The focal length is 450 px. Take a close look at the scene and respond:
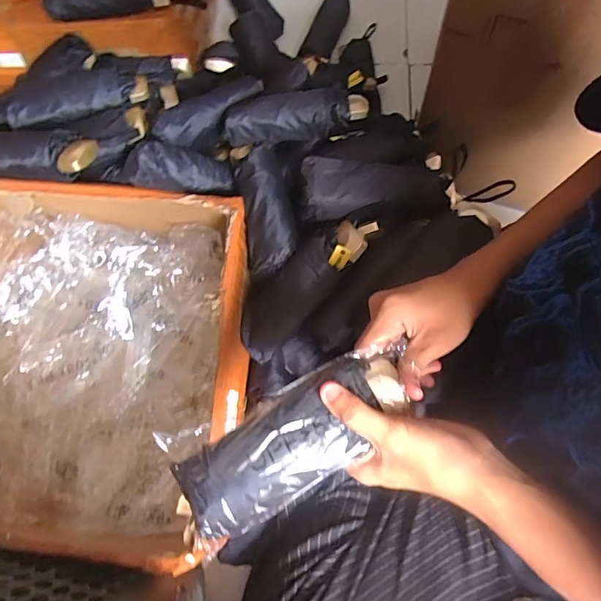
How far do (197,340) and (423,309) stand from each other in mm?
364

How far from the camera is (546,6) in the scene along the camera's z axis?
1.383 feet

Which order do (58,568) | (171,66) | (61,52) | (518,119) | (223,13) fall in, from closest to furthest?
(58,568), (518,119), (61,52), (171,66), (223,13)

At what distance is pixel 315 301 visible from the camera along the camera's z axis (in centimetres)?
47.8

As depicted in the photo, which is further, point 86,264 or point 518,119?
point 86,264

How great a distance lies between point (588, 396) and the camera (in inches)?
11.19

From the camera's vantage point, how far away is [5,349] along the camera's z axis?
0.613 meters

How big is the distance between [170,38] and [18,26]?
21.3cm

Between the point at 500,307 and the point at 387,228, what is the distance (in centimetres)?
16.5

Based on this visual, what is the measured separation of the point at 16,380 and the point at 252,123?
1.457 feet

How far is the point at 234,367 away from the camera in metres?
0.485

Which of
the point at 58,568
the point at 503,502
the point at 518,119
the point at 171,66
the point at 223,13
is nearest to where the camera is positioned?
the point at 503,502

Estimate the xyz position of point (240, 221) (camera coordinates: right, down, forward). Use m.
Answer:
(-0.067, -0.089, 0.500)

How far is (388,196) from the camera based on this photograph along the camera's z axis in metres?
0.479

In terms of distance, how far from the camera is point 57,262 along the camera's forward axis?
61.4 centimetres

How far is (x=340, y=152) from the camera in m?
0.528

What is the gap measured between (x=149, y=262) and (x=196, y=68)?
14.58 inches

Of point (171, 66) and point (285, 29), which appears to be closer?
point (171, 66)

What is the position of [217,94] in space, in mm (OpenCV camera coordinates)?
(-106, -264, 568)

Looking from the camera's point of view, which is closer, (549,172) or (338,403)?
(338,403)

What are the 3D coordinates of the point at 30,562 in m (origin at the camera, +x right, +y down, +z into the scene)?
(-0.230, 0.223, 0.384)

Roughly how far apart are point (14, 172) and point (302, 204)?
0.333m

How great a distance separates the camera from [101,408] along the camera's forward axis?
0.570 metres
